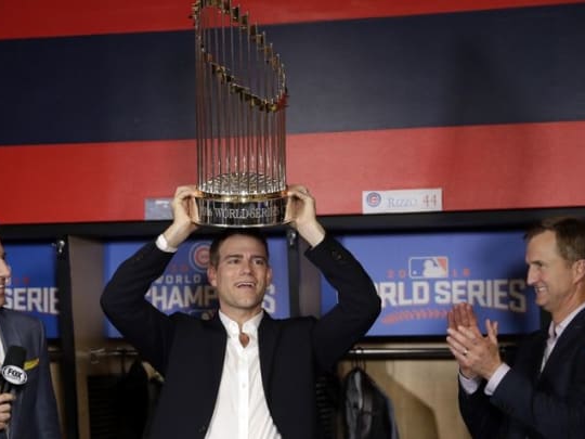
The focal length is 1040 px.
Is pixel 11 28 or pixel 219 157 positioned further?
pixel 11 28

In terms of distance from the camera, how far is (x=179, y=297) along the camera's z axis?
379 centimetres

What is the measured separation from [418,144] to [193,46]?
0.85 metres

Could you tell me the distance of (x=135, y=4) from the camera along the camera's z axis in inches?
144

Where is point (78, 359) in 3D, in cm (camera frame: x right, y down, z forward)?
(-73, 48, 353)

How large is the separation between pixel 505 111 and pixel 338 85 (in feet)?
1.86

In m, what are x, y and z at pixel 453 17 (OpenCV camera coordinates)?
(0.54, -0.68, 3.53)

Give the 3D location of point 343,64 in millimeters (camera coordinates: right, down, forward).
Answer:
(176, -531, 3574)

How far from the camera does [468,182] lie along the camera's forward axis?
11.4ft

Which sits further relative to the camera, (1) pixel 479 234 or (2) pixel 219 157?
(1) pixel 479 234

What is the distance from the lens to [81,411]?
3.58 m

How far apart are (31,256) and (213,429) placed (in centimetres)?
126

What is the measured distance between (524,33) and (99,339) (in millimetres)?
1820

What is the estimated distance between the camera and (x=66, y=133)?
3663mm

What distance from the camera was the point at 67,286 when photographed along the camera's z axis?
11.4 feet

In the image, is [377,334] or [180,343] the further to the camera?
[377,334]

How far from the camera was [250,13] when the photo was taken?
11.8 ft

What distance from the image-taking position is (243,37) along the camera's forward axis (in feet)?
11.7

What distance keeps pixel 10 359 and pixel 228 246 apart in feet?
2.35

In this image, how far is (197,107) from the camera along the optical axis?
112 inches

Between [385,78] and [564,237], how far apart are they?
851mm
